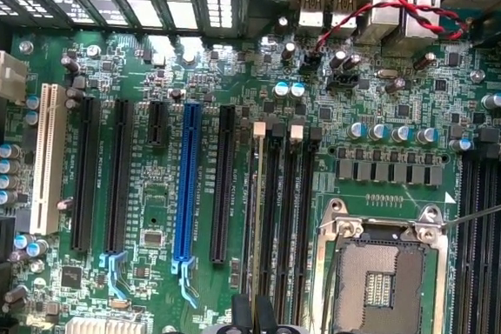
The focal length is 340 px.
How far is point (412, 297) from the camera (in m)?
0.199
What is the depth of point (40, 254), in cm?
20.1
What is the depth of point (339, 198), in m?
0.202
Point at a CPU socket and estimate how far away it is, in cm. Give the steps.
Pixel: (381, 288)
Opposite edges: (314, 276), (445, 285)
Apparent size = √((445 - 314)² + (285 - 276)²) = 131 px
Physical size ≈ 7.7 cm
Distance = focal length · physical size / apparent size = 340 · 7.7 / 131 = 20.0 cm
